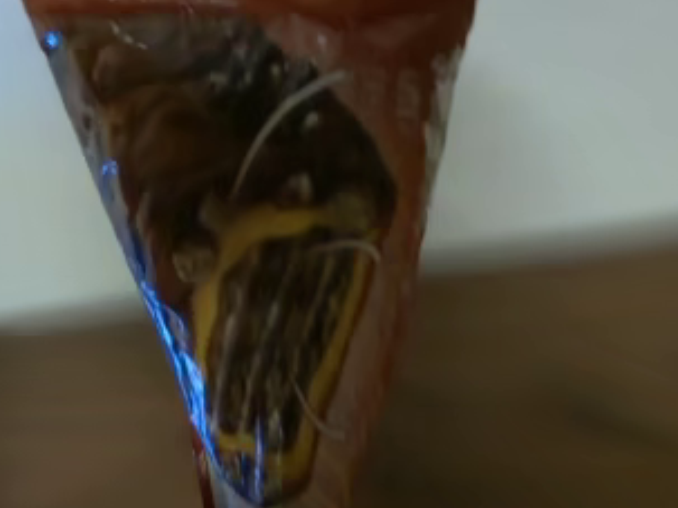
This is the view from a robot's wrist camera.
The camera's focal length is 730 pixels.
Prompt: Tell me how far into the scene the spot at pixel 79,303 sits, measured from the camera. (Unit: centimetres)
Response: Around 31.2 centimeters

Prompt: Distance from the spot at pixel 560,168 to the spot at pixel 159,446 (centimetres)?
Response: Around 20.9 centimeters

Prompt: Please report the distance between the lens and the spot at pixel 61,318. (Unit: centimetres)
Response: Around 32.2 centimeters

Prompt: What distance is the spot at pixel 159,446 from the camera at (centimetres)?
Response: Around 29.9 centimeters

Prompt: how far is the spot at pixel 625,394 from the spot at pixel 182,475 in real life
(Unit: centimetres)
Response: Around 19.6 centimeters

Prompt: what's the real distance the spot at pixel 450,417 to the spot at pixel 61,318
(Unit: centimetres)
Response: Around 18.0 centimeters

